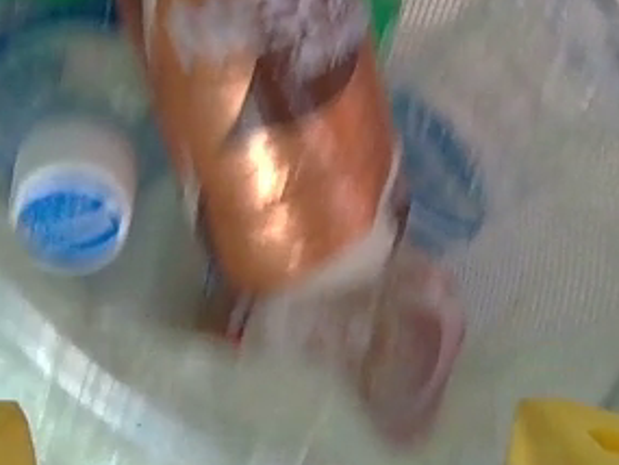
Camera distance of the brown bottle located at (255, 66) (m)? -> 0.181 m.
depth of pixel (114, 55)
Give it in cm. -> 21.4 cm.
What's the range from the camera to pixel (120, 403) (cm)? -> 12.8 cm.
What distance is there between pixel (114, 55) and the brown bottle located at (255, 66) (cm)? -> 5.2 cm.
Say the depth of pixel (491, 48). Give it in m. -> 0.297 m.
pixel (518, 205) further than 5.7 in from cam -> Yep.
